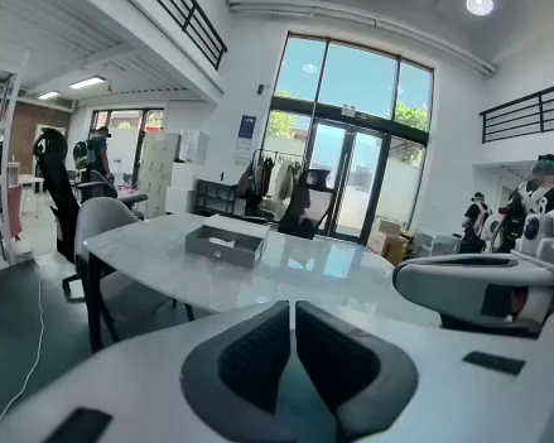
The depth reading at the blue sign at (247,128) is 3.54 meters.
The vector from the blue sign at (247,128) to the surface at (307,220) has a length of 2.90 meters.
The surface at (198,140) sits 3.40 meters from the camera.
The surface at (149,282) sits 0.40 meters from the camera.
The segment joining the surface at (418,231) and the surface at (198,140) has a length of 4.57 meters.
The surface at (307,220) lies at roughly 1.47 meters from the camera.
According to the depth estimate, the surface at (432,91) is 2.99 meters from the camera.
